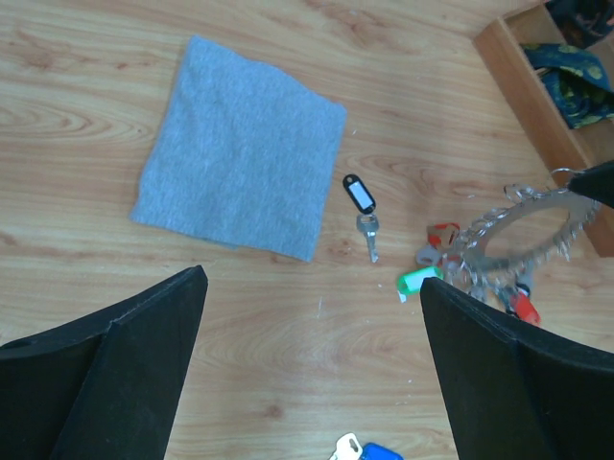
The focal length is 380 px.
How far ahead of your fingertips is the grey cloth square, counting only the way the gripper faces?
Answer:
17.9 cm more.
What about the small key near column 367, row 224, within 17 cm of the jaw tips?
Answer:
nope
Which side of the fingers is the grey cloth square on, and how far over?
Answer:
7.2 cm to the left to line up with the grey cloth square.
